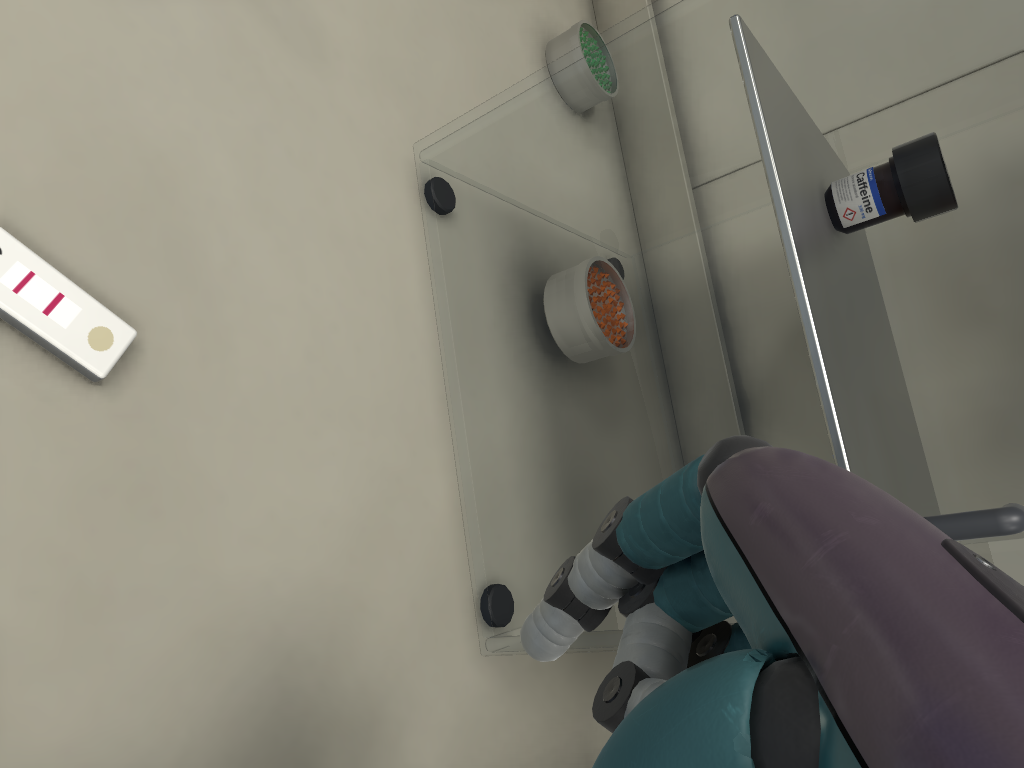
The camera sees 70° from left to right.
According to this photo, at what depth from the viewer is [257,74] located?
1.222 feet

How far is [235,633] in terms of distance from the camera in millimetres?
290

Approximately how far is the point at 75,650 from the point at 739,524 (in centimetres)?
23.3

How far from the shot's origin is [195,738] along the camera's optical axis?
0.268 metres

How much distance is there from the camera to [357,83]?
0.435 m

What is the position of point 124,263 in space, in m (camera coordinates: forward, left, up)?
(0.291, 0.155, 0.048)

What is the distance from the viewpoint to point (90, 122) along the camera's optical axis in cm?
29.4

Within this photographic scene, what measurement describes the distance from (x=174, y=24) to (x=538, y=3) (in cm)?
42.6

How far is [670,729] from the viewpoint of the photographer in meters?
0.093

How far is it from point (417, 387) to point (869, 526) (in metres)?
0.329

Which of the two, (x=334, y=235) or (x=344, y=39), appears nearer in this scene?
(x=334, y=235)

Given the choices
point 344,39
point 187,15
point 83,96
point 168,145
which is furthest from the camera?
point 344,39

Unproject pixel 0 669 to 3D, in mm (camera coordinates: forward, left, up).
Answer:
(226, 159, -89)

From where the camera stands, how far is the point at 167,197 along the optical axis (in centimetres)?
31.3

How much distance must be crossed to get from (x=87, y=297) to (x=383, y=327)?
0.523 ft

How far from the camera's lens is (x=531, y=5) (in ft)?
2.172

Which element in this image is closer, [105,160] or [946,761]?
[946,761]

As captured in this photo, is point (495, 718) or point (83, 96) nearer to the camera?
point (83, 96)

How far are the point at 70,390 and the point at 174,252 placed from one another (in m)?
0.077

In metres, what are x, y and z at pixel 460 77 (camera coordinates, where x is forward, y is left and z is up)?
(0.532, 0.038, 0.224)

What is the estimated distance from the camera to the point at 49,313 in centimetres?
25.5

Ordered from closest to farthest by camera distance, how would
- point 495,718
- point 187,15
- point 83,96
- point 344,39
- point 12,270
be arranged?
point 12,270 → point 83,96 → point 187,15 → point 495,718 → point 344,39

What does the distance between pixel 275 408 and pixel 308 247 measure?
90 millimetres
